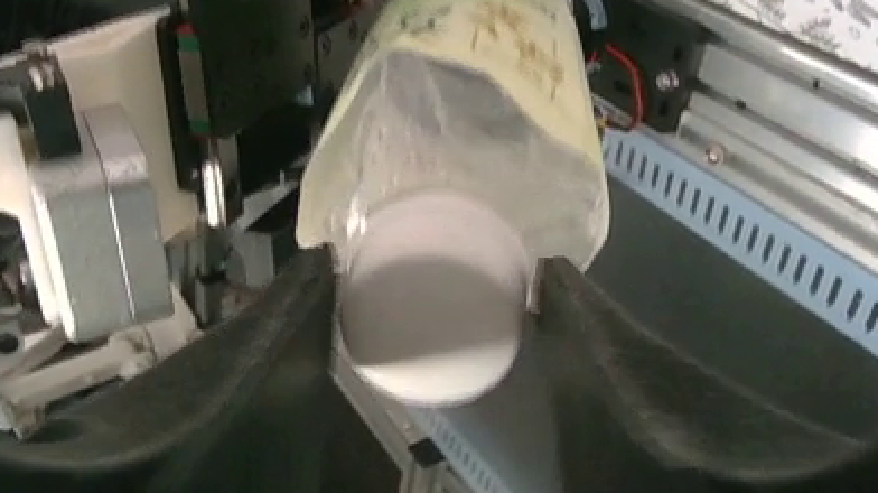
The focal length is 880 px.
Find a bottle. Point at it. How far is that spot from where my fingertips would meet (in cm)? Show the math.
Where the fingertips would meet: pixel (435, 269), depth ~ 14.9 cm
Bottle: pixel (489, 57), depth ~ 17.9 cm
Forward = object depth - fingertip depth = 17.9 - 14.9 = 3.0 cm
Right of the fingertips ~ 1.1 cm
Down from the fingertips ~ -3.9 cm
Straight-line distance = sqrt(forward**2 + right**2 + down**2) = sqrt(3.0**2 + 1.1**2 + (-3.9)**2) = 5.0 cm
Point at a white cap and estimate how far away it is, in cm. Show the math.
Location: (437, 270)
Opposite edges: (417, 405), (448, 194)
Size in pixels = sqrt((448 - 417)**2 + (405 - 194)**2) = 213 px
True size ~ 3.4 cm
Distance from the camera = focal length * true size / size in pixels = 880 * 3.4 / 213 = 14.0 cm
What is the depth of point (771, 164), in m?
0.482
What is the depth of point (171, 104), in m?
0.228
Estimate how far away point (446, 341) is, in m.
0.138
